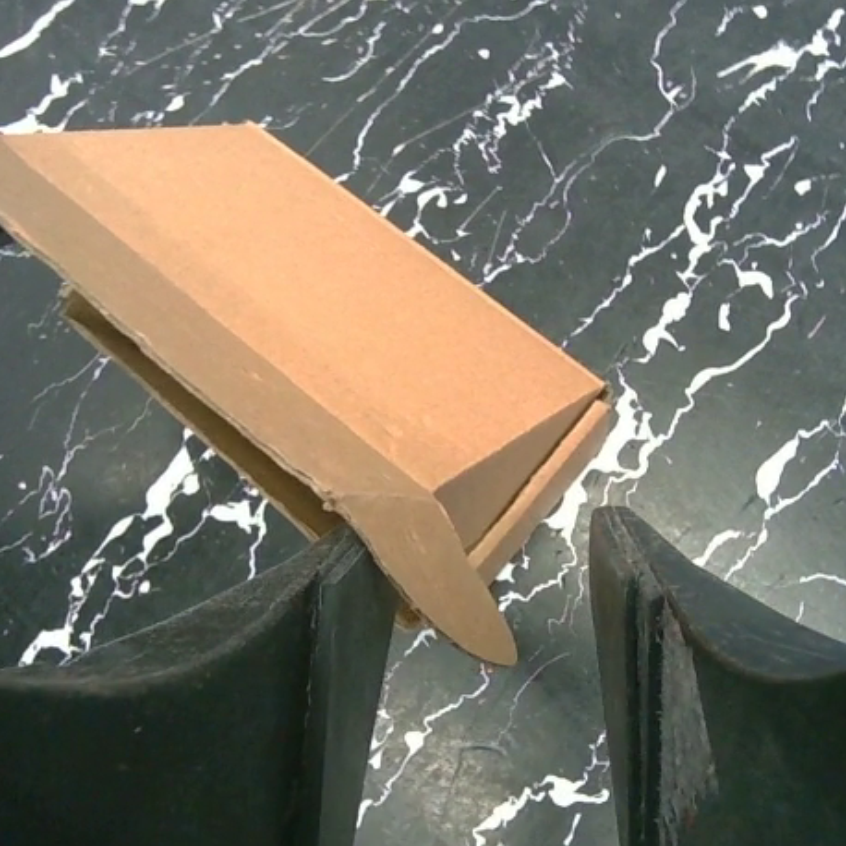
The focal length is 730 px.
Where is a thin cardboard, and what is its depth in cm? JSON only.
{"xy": [386, 403], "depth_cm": 18.3}
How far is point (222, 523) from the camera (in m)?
0.288
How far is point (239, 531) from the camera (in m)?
0.286
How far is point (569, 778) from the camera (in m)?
0.255
